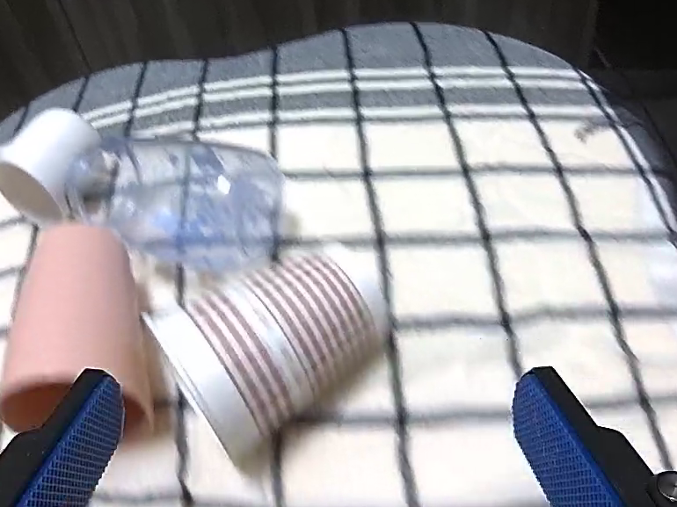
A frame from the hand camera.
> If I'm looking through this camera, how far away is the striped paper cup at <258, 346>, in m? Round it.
About 0.21 m.
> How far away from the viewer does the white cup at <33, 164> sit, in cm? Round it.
Approximately 31 cm.
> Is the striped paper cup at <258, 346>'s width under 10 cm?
Yes
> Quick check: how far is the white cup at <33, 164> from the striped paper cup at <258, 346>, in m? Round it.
About 0.20 m apart.
